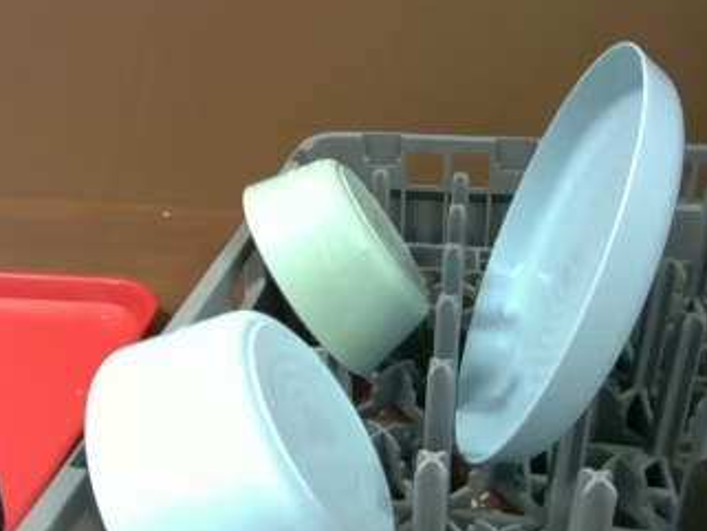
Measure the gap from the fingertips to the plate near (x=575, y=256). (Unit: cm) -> 27.7
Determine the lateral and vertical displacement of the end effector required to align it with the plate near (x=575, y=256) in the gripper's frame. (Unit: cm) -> right: 11.2, down: 8.4
